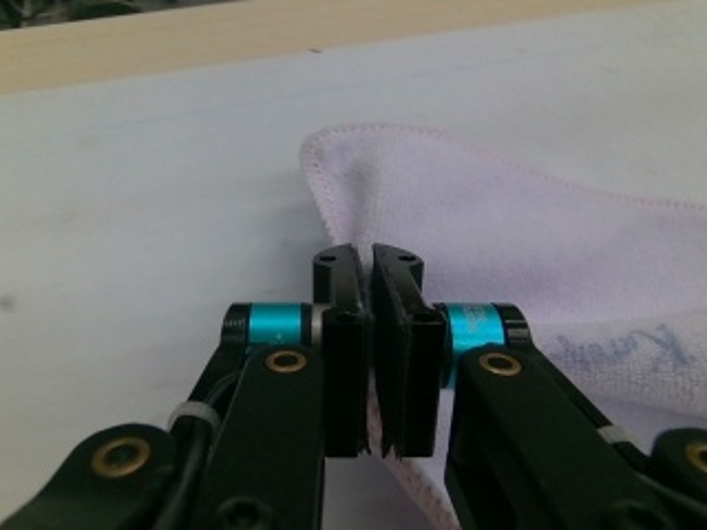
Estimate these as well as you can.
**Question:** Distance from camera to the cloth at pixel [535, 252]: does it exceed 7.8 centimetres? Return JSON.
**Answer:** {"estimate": true}

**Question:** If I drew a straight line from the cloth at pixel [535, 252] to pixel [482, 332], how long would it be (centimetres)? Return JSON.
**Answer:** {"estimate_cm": 7.6}

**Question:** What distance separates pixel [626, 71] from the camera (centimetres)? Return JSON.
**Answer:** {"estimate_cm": 21.2}

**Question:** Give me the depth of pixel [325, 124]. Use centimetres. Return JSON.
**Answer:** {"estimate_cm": 17.9}

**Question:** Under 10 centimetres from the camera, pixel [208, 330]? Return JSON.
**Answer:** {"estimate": false}

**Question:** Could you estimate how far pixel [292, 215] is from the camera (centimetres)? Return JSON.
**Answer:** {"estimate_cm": 15.6}

